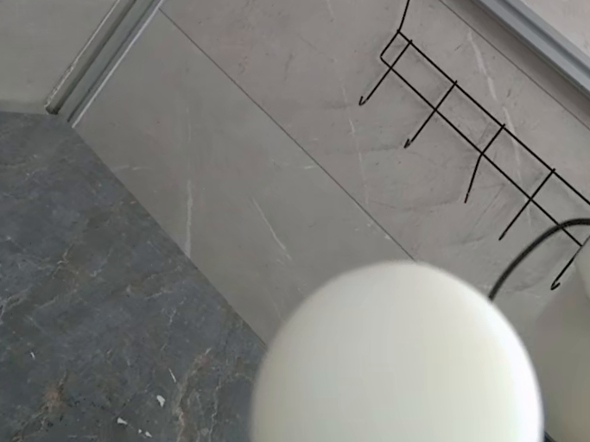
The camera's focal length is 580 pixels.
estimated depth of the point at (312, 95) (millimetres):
749
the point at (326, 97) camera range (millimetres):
742
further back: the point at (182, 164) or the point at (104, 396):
point at (182, 164)
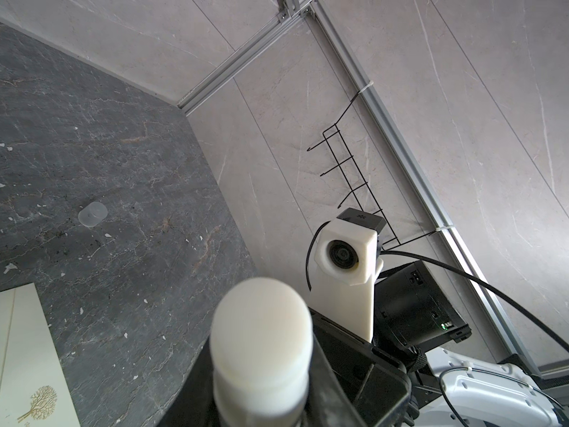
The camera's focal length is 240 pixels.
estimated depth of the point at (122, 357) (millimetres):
280
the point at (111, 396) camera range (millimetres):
256
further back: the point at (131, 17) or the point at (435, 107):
point at (435, 107)
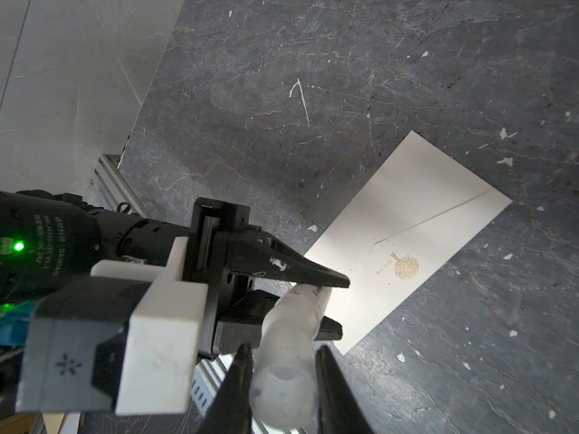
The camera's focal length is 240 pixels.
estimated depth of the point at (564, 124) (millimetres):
209
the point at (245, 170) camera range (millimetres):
373
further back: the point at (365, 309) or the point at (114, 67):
point at (114, 67)
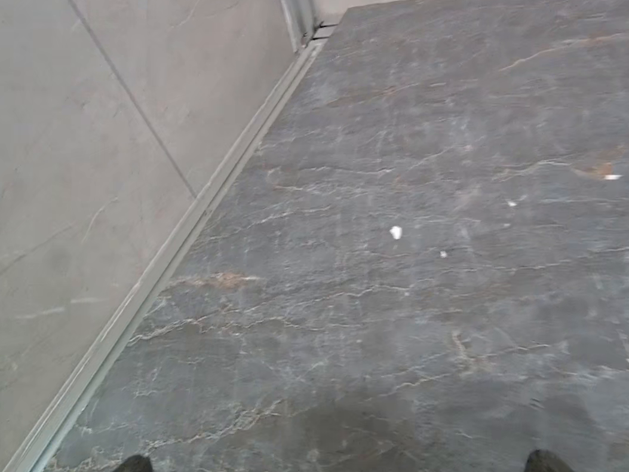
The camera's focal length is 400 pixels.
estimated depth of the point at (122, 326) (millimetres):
309
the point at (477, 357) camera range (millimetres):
186
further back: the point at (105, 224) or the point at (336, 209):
point at (105, 224)
